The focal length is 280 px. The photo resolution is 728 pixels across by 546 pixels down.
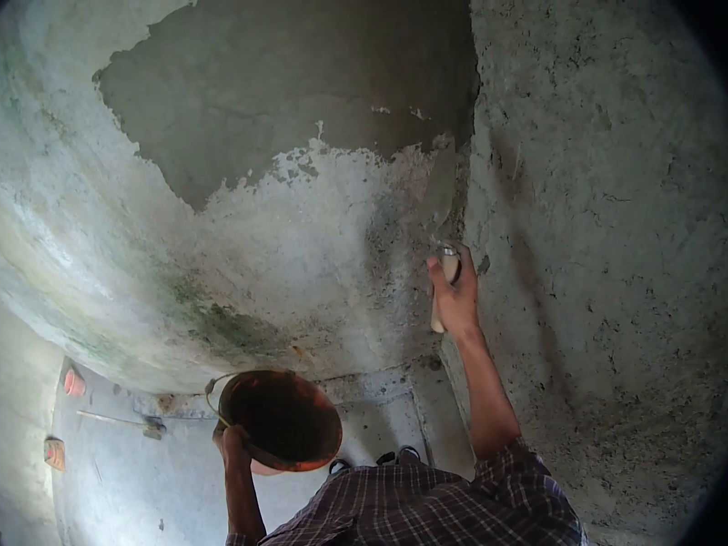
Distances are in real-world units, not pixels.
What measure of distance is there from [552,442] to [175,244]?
3.076ft

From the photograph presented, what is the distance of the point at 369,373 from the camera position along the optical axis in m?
1.335

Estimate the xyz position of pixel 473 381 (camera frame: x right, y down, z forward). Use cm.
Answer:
(16.4, 15.7, 36.7)

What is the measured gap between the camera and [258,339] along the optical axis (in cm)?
92.7

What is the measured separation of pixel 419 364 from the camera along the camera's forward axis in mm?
1315

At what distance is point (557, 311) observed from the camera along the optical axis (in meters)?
0.369

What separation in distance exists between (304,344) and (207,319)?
0.378 m

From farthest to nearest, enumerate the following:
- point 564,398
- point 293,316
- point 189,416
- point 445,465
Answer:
point 189,416
point 445,465
point 293,316
point 564,398

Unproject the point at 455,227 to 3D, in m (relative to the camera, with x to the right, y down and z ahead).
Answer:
(0.229, -0.112, 0.669)

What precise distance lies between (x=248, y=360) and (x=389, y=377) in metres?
0.677

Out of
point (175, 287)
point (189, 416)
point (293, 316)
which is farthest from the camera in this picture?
point (189, 416)

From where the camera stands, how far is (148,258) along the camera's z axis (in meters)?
0.545

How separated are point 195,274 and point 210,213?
21.5 cm

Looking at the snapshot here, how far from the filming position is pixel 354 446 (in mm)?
1191

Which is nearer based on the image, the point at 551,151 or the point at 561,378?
the point at 551,151

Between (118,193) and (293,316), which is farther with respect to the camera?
(293,316)

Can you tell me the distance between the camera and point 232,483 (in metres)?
0.345

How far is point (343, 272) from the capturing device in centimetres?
72.3

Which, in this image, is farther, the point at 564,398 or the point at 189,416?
the point at 189,416

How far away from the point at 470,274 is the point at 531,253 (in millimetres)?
141

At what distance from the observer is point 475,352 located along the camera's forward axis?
0.360m

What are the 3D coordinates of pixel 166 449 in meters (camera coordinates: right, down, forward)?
(-1.236, 1.144, 1.193)

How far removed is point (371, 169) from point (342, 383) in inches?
44.16
